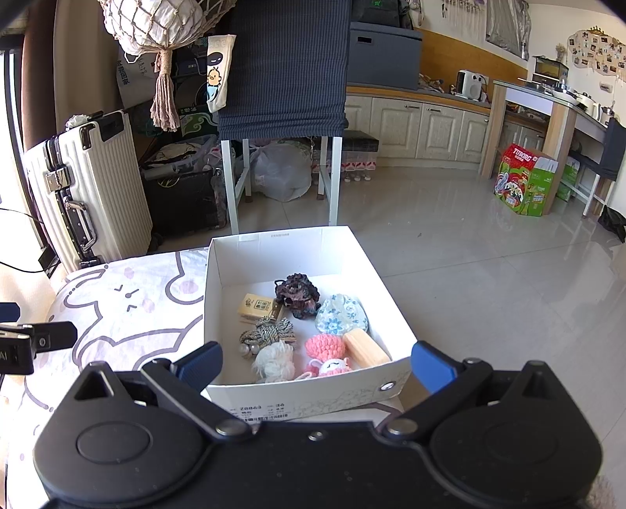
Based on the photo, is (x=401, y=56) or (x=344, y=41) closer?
(x=344, y=41)

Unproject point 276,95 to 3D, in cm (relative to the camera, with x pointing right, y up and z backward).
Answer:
(-11.5, 47.4, -67.8)

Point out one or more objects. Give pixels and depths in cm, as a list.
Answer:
- tan printed block (256, 307): 49.8 cm
- blue floral pouch (341, 315): 48.8 cm
- dark crocheted scrunchie (297, 294): 49.6 cm
- grey-and-cream braided knot (268, 333): 44.6 cm
- white pom-pom (276, 361): 39.8 cm
- pink crocheted toy (326, 354): 41.7 cm

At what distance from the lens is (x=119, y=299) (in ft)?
1.729

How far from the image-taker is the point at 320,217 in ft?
3.805

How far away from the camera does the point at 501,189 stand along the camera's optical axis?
1447mm

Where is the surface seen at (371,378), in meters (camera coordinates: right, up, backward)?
(0.063, -0.129, -0.332)

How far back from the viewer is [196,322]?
1.633ft

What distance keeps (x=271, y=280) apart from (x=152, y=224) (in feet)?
2.135

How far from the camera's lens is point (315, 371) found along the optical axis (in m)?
0.420

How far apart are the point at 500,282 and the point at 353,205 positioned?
2.283ft

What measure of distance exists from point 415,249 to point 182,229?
0.869 m

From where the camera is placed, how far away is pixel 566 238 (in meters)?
1.188

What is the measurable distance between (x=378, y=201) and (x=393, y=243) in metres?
0.348

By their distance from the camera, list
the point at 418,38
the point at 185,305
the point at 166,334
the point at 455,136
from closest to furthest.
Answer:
the point at 166,334 → the point at 185,305 → the point at 418,38 → the point at 455,136

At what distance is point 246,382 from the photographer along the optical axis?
1.340 feet

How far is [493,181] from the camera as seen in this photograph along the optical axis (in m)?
1.723

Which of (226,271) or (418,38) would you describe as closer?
(226,271)
